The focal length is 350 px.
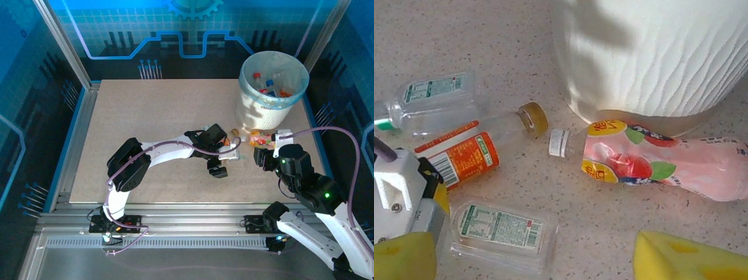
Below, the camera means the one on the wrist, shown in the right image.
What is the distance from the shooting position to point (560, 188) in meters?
0.405

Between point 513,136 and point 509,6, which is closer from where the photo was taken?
point 513,136

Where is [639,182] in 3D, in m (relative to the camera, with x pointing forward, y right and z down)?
(0.372, 0.080, 0.043)

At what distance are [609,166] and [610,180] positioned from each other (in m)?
0.020

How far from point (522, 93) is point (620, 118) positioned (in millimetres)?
143

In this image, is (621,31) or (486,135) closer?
(621,31)

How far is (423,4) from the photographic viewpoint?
57.2 cm

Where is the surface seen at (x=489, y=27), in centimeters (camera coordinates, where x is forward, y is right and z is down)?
(54.1, -11.4, -17.9)

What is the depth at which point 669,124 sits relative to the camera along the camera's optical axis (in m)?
0.402

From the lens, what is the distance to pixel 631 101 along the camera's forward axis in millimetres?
375

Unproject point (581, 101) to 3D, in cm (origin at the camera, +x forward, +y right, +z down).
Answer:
(42.6, 2.4, -4.7)

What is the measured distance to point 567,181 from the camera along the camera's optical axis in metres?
0.409

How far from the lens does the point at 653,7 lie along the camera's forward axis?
258 millimetres

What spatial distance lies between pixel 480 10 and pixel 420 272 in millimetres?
551

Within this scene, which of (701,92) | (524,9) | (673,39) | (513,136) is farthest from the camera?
(524,9)

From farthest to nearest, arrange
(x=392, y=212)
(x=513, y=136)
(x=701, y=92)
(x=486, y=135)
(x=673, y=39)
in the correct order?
1. (x=513, y=136)
2. (x=486, y=135)
3. (x=701, y=92)
4. (x=673, y=39)
5. (x=392, y=212)

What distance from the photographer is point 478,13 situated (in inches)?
22.00

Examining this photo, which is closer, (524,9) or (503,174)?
(503,174)

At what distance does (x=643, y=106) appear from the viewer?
376 millimetres

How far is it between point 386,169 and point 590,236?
244 mm

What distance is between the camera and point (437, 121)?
0.407 meters

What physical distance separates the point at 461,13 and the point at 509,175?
1.019 ft

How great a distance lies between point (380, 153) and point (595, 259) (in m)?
0.254
